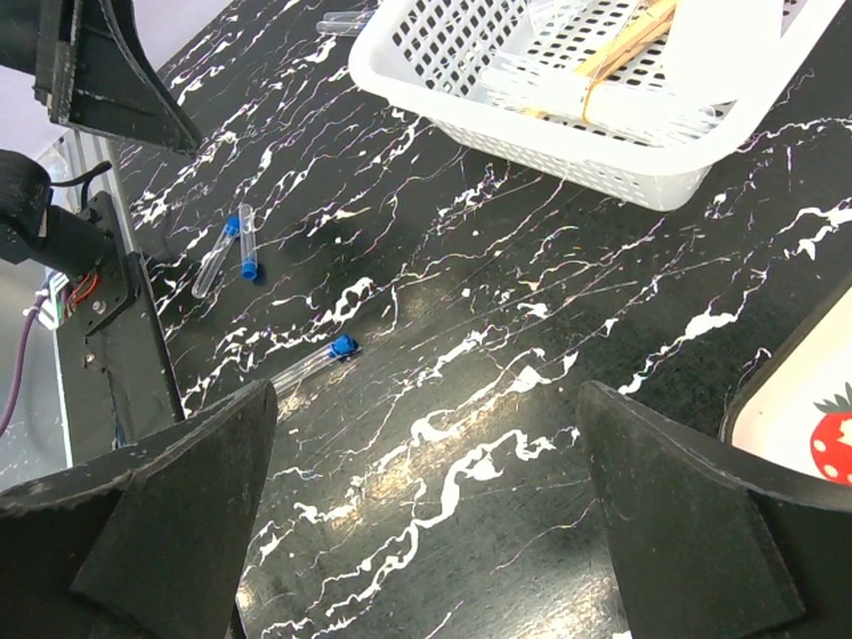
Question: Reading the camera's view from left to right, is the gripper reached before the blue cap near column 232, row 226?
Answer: No.

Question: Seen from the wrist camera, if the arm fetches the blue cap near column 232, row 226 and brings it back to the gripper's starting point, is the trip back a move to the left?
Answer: No.

